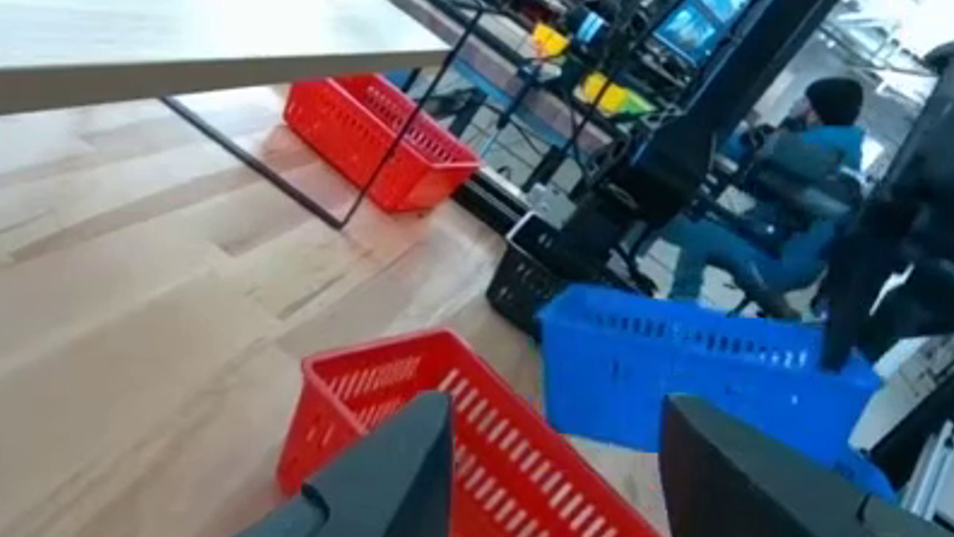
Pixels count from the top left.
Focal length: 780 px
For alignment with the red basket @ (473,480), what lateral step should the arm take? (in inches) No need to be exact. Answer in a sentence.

To line the gripper up with the red basket @ (473,480), it needs to move 1 inch left.

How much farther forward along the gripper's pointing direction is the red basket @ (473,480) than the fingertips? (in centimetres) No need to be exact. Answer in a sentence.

The along-axis distance from the fingertips to the red basket @ (473,480) works out to 23 centimetres.

